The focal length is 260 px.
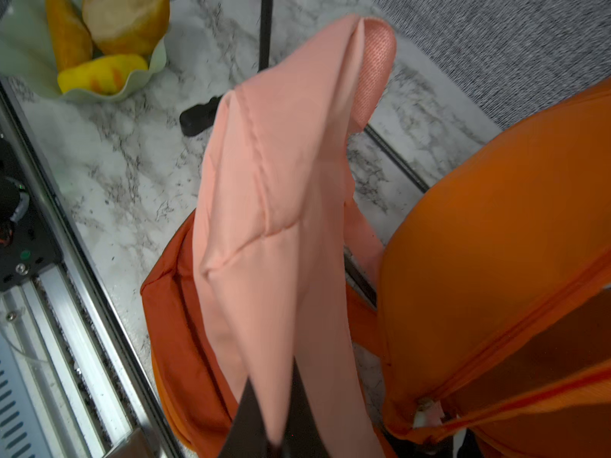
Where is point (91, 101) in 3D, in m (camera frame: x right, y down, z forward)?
(-0.328, -0.182, 0.350)

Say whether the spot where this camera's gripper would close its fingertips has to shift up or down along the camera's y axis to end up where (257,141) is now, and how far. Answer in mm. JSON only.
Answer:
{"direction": "up", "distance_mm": 72}

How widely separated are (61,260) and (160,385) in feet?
0.648

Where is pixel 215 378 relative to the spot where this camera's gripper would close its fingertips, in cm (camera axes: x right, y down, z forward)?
(-8.3, 9.4, 16.1)

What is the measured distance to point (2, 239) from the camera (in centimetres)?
26.8

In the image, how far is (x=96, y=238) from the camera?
0.308 m

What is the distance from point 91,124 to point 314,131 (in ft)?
1.469

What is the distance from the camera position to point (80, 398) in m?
0.258

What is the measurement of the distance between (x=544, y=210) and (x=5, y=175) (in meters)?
0.556

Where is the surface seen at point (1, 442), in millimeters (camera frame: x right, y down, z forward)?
(-310, 204, 230)

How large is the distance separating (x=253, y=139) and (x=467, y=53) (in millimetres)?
662

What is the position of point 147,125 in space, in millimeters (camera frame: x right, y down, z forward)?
(-252, -154, 377)

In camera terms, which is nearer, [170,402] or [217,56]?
[170,402]

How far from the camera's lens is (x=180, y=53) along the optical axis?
0.437 m

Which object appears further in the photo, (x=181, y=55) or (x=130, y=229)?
(x=181, y=55)

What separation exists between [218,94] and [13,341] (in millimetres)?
421

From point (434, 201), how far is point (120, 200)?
380mm

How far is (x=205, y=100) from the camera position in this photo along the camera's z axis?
41.7 centimetres

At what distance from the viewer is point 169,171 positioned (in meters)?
0.362

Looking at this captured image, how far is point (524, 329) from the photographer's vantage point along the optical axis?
15.9 centimetres

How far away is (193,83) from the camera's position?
0.423 metres

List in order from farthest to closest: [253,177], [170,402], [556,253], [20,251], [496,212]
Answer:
[20,251] > [170,402] > [496,212] > [556,253] > [253,177]

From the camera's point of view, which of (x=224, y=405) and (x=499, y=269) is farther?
(x=224, y=405)

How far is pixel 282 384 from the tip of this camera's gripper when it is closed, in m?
0.027

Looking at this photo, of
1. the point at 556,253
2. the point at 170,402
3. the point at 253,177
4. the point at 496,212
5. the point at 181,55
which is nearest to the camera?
the point at 253,177

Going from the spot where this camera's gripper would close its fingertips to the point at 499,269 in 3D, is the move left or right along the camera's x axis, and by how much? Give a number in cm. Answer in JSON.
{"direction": "right", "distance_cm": 12.9}

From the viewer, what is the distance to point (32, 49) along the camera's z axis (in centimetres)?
32.1
